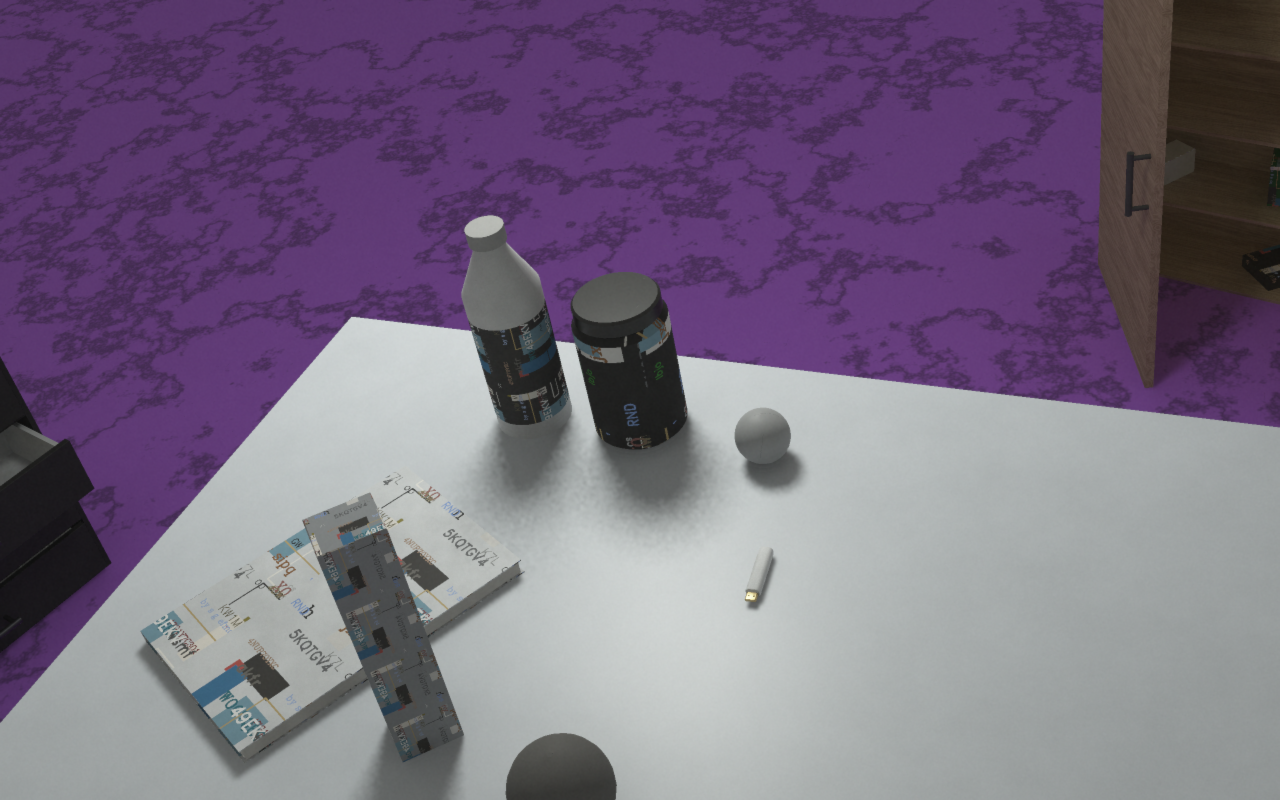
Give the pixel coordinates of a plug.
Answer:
(759, 574)

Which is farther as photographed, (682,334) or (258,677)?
(682,334)

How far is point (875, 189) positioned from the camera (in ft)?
10.417

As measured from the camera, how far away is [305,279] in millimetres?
3278

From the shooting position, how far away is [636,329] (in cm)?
113.2

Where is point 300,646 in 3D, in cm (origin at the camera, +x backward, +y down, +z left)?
(-108.0, 17.4, 24.0)

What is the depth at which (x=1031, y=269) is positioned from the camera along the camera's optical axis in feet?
9.408

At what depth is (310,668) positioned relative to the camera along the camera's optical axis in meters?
1.061

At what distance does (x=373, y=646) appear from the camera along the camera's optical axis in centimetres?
93.4

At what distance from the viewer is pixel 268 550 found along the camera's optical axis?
1185 mm

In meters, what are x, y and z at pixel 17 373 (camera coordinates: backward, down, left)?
(-3.180, -0.055, 1.296)

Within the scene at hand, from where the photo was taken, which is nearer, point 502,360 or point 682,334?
point 502,360

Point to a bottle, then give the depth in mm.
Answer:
(513, 335), 1174 mm

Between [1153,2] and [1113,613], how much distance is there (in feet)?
4.733

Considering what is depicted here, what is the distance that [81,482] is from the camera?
240.8 centimetres

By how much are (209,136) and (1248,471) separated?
3.291 meters

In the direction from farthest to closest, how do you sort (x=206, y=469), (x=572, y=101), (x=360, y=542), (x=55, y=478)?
(x=572, y=101), (x=206, y=469), (x=55, y=478), (x=360, y=542)

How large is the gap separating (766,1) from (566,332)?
1.429 m

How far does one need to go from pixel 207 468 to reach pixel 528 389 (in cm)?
176.6
